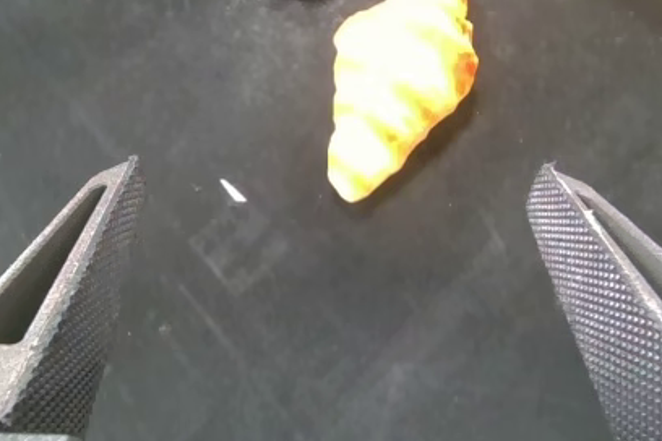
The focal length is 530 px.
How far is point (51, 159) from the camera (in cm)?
37.6
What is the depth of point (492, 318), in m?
0.28
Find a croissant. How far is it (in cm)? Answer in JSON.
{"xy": [401, 80], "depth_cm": 28.8}
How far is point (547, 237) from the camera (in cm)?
12.7
